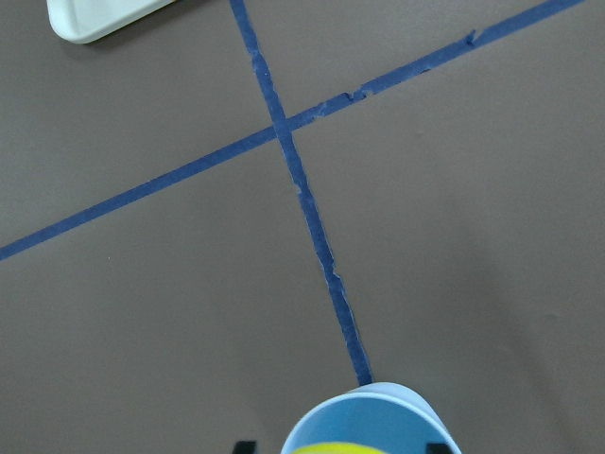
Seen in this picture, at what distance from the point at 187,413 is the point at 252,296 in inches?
3.40

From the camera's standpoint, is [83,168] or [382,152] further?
[83,168]

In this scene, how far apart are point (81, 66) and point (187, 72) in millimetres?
99

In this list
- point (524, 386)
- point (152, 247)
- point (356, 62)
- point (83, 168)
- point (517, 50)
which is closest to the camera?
point (524, 386)

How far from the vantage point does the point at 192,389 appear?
28.3 centimetres

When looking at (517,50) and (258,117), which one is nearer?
(517,50)

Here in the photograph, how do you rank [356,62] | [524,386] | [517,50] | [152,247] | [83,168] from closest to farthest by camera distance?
1. [524,386]
2. [517,50]
3. [356,62]
4. [152,247]
5. [83,168]

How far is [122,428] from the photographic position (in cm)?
29.2

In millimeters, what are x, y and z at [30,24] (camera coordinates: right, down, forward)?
(-235, -173, 374)

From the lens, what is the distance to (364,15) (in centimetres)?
29.0

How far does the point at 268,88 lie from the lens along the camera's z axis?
0.988 feet

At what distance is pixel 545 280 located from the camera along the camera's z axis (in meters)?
0.237

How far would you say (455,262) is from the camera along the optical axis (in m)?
0.251

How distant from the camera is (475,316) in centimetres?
24.4

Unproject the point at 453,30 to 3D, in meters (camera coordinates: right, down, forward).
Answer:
(0.093, -0.122, 0.272)

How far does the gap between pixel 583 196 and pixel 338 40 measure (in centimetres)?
17.7

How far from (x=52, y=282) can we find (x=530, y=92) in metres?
0.349

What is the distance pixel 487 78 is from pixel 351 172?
0.098 metres

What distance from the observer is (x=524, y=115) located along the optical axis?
0.830 feet

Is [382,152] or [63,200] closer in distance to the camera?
[382,152]

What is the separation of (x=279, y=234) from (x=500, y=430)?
0.167 meters

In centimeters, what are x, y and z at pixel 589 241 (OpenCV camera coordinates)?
(15.4, 0.9, 23.4)

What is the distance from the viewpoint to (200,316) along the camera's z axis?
0.289 m
